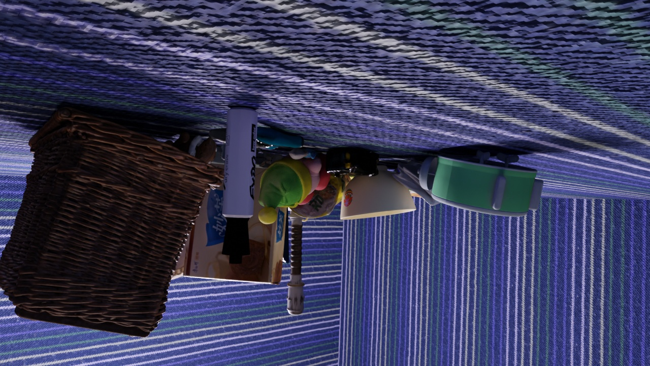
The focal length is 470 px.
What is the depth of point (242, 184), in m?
0.368
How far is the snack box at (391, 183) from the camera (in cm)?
86.5
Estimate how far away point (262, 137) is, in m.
0.492
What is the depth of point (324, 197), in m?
0.724
